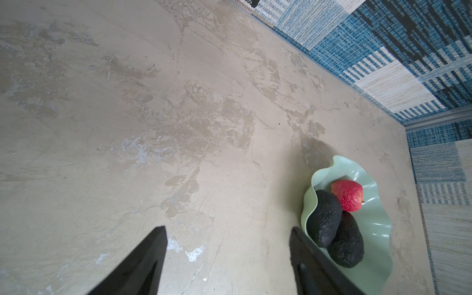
(1) How far to go forward till I'm level with the fruit bowl at pixel 369,274?
[1] 5.1 cm
[2] 22.0 cm
[3] 45.8 cm
[4] 10.6 cm
Solution: 4
(2) Along the viewing direction, how far away is the avocado at pixel 346,247?
[1] 28.2 cm
[2] 15.8 cm
[3] 4.9 cm
[4] 8.8 cm
Solution: 1
(3) distance gripper fingertips→the red apple at pixel 348,191?
[1] 32.0 cm
[2] 70.6 cm
[3] 104.8 cm
[4] 47.6 cm
Solution: 1
(4) So is the avocado at pixel 346,247 left of the fingers, or right of them?
[1] right
[2] left
Solution: 1
(5) Is the fruit bowl at pixel 369,274 to your left, gripper-wise?
[1] No
[2] Yes
Solution: 1
